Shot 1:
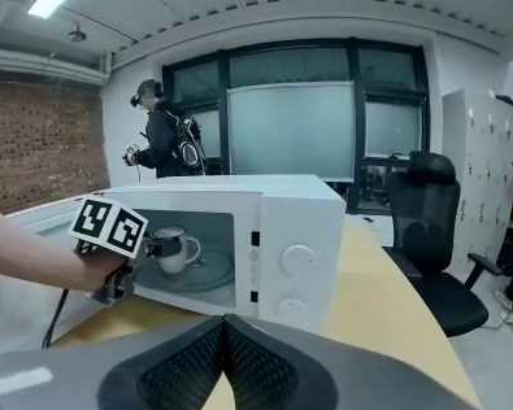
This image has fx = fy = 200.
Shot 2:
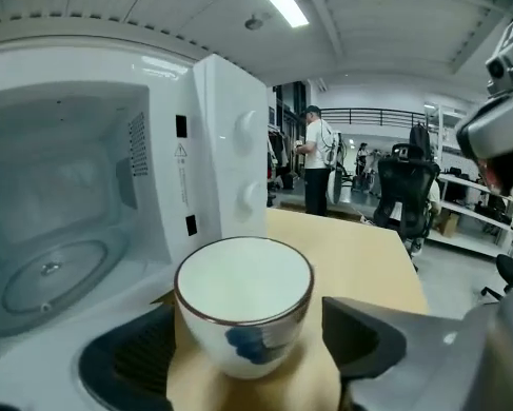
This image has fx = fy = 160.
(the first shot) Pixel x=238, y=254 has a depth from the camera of 295 millimeters.
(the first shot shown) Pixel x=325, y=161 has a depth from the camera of 2361 millimeters.
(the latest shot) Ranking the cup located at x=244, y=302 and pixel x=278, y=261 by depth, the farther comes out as pixel x=278, y=261.
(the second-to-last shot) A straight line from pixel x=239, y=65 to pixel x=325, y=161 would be 1702 millimeters long.
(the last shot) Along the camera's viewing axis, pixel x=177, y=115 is 138 millimeters out.
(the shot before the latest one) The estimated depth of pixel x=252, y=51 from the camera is 2295 millimeters.
